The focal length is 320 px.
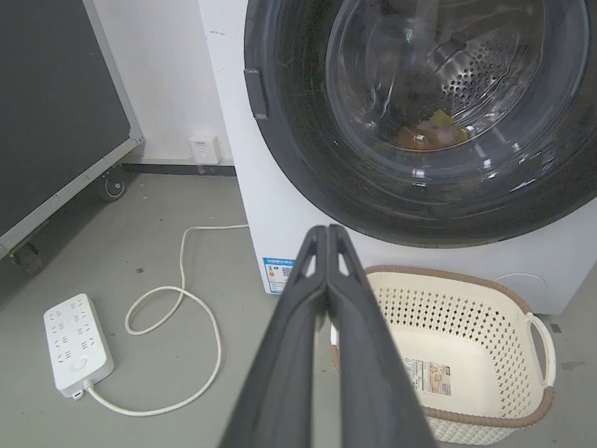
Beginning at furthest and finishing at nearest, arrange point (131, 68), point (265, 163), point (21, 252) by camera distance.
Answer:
1. point (131, 68)
2. point (21, 252)
3. point (265, 163)

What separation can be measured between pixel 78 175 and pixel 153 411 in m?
0.72

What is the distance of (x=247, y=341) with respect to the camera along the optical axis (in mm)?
677

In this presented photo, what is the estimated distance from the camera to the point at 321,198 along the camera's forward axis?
0.49 metres

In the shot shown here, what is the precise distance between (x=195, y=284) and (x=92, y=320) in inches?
8.79

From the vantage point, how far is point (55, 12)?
0.84 metres

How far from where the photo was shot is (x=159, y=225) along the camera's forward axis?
3.449 feet

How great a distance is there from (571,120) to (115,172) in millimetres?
1294

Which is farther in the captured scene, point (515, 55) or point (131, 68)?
point (131, 68)

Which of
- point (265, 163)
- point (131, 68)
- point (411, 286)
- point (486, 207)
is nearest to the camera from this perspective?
point (486, 207)

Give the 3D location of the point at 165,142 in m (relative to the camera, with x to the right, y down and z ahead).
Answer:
(-0.496, -0.304, 1.233)

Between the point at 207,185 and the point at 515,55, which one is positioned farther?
the point at 207,185

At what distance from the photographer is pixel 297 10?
359mm

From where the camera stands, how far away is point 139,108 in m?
1.16

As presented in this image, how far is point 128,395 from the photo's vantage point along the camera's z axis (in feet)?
2.05

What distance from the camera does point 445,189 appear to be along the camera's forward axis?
1.492 ft

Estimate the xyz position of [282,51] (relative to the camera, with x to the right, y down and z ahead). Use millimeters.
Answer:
(-20, -210, 383)

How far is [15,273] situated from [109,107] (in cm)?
56.1

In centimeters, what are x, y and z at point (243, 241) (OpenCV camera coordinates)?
(-15.3, 4.9, 92.8)

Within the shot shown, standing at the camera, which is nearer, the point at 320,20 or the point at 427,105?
the point at 320,20

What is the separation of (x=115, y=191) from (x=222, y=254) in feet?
1.88

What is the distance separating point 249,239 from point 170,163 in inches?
22.55

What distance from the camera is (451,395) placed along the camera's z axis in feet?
1.74
